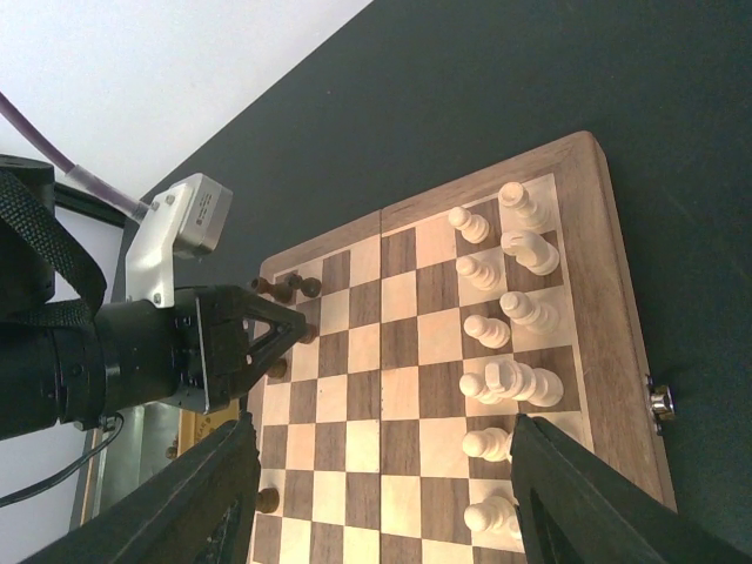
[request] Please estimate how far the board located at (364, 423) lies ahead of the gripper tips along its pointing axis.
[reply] 14.8 cm
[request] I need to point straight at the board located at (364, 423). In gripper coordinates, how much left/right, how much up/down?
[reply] left by 1.0 cm and down by 13.2 cm
